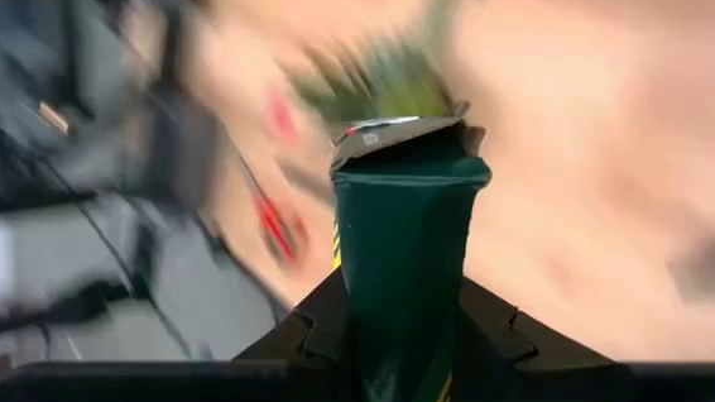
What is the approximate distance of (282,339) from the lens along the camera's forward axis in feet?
0.210

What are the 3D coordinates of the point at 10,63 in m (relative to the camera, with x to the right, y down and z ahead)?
(-0.850, -0.336, 1.000)

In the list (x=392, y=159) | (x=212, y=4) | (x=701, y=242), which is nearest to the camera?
(x=392, y=159)

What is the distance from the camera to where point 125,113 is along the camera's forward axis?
64.4cm

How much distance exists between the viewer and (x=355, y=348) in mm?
81

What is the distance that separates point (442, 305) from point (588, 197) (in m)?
0.295

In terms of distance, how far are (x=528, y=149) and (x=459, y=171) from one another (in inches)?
11.93

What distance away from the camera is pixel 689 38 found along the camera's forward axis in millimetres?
271

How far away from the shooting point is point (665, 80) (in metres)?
0.282

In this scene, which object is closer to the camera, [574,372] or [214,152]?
[574,372]

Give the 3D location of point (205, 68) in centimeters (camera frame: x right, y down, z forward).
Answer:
(-23.1, -20.0, 62.1)

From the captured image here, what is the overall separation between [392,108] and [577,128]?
0.146 m

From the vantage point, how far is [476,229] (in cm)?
38.3

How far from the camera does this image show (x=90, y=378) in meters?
0.035

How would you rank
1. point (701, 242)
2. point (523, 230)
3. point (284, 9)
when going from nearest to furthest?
point (701, 242), point (523, 230), point (284, 9)

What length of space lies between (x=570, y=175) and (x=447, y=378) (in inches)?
11.52

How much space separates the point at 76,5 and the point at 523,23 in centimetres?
88.0

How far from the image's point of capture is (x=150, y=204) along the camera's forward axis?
67.0 cm

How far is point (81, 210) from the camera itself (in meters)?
0.634

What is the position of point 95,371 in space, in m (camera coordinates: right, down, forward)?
(-0.023, 0.015, 0.035)

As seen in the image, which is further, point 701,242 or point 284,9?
point 284,9

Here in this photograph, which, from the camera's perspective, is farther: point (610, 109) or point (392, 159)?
point (610, 109)

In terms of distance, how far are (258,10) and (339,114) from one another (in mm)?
282
